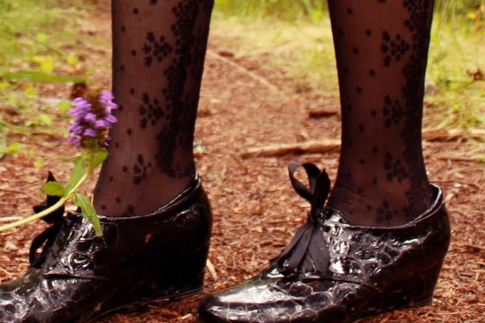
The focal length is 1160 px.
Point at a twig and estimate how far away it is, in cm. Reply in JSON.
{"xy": [293, 148], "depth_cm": 165.3}
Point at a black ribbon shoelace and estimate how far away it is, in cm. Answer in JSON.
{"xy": [311, 231], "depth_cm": 104.2}
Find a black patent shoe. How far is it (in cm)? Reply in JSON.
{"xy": [96, 272], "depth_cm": 102.4}
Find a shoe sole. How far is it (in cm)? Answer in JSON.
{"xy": [89, 322], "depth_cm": 103.2}
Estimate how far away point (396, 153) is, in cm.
103.6
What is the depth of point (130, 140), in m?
1.044
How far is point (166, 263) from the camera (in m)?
1.067
